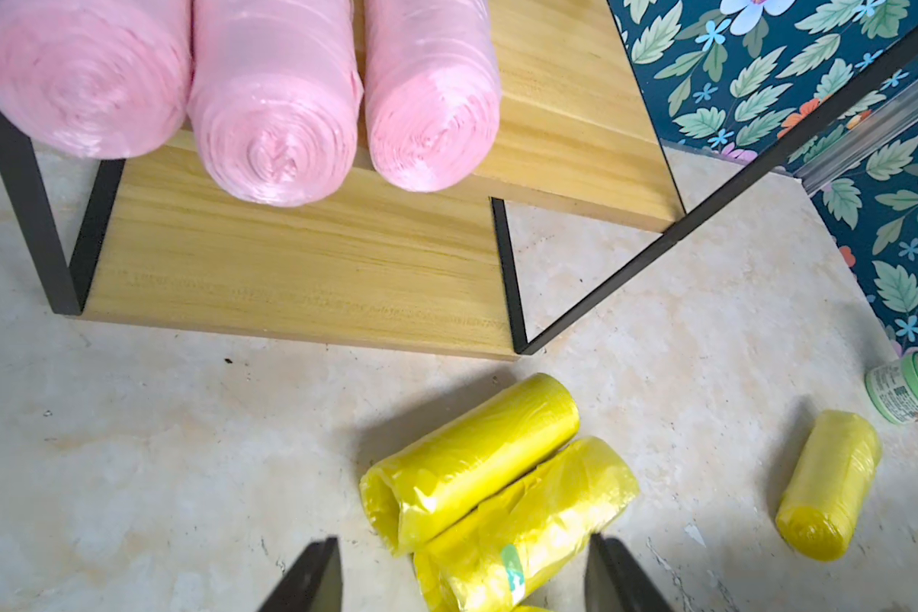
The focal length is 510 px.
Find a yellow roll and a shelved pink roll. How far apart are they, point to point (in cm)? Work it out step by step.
Yellow roll: pixel (423, 488), depth ~ 27.3 cm
Shelved pink roll: pixel (433, 85), depth ~ 15.8 cm
Gap across the image ~ 16.2 cm
Depth gap = 27.3 - 15.8 = 11.5 cm
Distance = sqrt(gap across the image**2 + depth gap**2) = sqrt(16.2**2 + 11.5**2) = 19.9 cm
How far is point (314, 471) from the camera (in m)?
0.30
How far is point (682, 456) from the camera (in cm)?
43.0
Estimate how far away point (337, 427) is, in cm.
31.8
